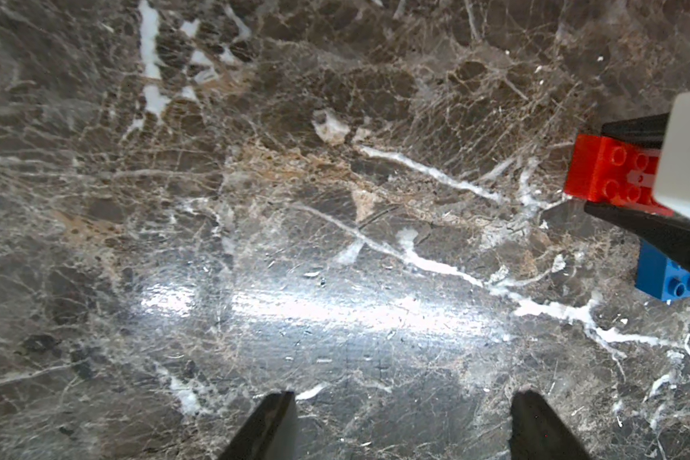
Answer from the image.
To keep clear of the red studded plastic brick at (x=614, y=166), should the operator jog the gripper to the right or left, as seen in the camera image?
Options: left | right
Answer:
left
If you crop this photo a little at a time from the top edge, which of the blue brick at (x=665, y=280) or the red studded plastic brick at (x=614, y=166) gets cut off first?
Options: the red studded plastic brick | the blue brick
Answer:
the red studded plastic brick
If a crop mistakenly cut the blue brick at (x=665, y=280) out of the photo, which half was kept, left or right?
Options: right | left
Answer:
left
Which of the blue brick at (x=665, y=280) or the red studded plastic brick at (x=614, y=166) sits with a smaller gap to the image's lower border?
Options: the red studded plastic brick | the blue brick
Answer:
the blue brick
